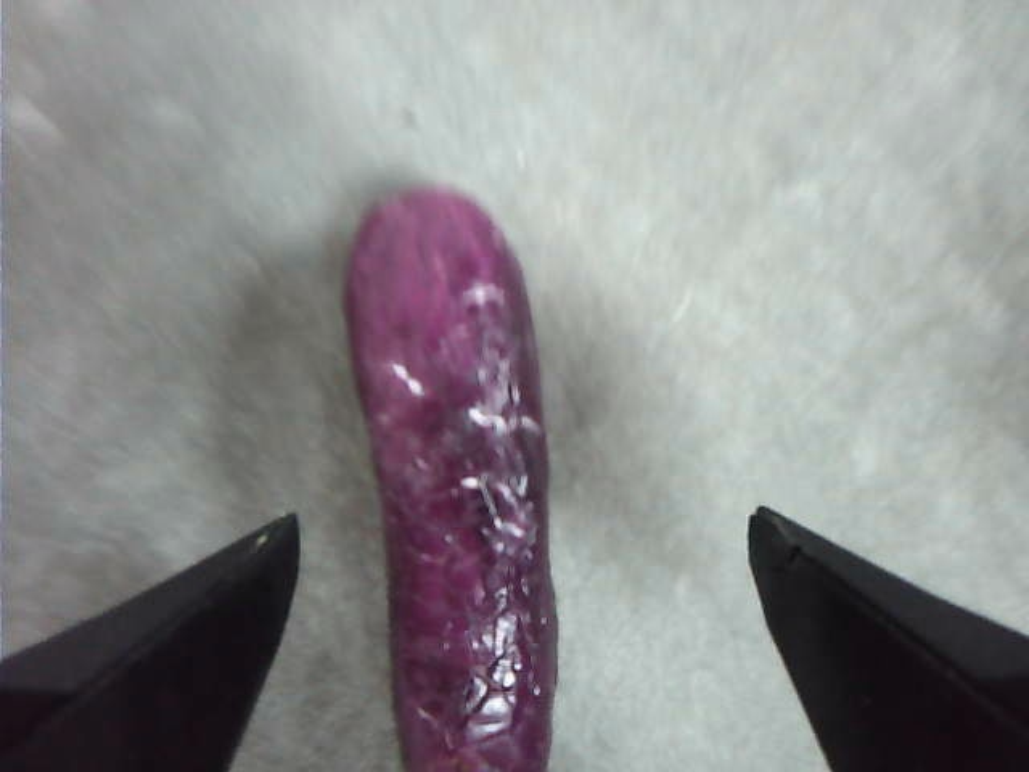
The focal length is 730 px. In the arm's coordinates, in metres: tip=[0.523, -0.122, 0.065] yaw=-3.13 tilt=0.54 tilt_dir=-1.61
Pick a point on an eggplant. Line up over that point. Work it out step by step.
Eggplant: at (467, 517)
Spot straight below the gripper: (524, 534)
Gap right in the picture ≈ -0.011 m
Gap up in the picture ≈ 0.003 m
Picture right, in the arm's axes = (cos(yaw), sin(yaw)) = (cos(-3.13), sin(-3.13)) = (-1.000, -0.012)
Picture up, in the arm's axes = (-sin(yaw), cos(yaw)) = (0.012, -1.000)
Move = gap right × picture right + gap up × picture up = -0.011 × (-1.000, -0.012) + 0.003 × (0.012, -1.000) = (0.011, -0.003) m
Goal = tip + move = (0.523, -0.122) + (0.011, -0.003) = (0.534, -0.125) m
Distance to move = √(0.011² + (-0.003)²) = 0.011 m
Lined up before the move (within 0.02 m)? 0.011 < 0.02, so yes
